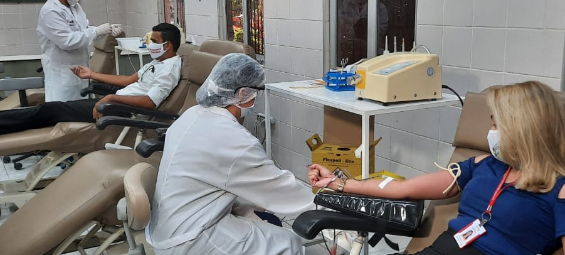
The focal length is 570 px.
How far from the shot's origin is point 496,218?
161 cm

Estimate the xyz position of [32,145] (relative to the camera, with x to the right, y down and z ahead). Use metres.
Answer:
(-1.47, 0.11, 3.44)

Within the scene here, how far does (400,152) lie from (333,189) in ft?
4.29

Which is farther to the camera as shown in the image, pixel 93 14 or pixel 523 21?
pixel 93 14

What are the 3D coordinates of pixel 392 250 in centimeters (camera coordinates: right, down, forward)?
(55, 62, 285)

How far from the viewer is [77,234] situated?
2.46 meters

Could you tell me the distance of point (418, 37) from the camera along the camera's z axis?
302cm

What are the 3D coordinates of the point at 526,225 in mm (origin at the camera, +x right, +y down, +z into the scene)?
(665, 266, 1545)

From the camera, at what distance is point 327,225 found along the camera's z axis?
176 centimetres

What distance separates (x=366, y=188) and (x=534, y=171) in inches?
24.1

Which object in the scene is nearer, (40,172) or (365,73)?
(365,73)

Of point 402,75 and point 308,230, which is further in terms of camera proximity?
point 402,75

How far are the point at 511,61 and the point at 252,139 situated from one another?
49.7 inches

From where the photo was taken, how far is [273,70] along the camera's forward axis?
14.2ft

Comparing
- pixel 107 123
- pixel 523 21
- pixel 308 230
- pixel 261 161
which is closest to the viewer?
pixel 308 230

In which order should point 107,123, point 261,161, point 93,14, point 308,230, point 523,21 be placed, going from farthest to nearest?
point 93,14 → point 107,123 → point 523,21 → point 261,161 → point 308,230

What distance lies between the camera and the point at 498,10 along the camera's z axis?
2552 millimetres

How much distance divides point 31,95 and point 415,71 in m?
3.71

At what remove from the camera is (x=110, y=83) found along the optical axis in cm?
404

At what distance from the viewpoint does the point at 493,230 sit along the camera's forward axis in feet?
5.29

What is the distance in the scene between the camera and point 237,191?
6.73 feet

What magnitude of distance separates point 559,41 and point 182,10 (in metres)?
4.51

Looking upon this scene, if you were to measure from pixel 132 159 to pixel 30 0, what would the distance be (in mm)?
5487
